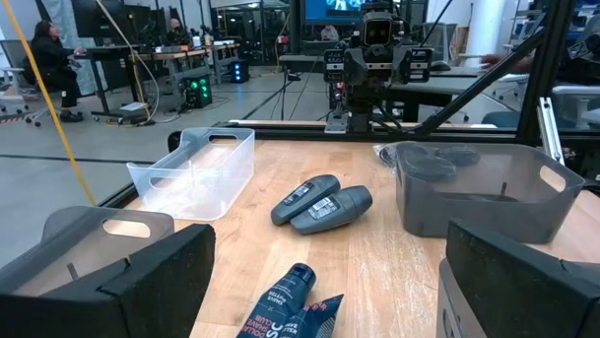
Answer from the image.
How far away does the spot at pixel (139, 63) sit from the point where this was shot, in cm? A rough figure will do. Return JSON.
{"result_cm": 361}
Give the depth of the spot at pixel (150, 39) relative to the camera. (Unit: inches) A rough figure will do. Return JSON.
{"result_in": 137}
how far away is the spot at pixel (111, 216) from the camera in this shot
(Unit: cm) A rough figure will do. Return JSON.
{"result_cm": 32}
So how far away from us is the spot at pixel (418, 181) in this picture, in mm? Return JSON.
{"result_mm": 372}
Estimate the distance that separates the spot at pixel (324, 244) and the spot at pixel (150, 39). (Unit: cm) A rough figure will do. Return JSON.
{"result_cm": 381}
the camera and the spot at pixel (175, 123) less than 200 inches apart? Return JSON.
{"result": true}
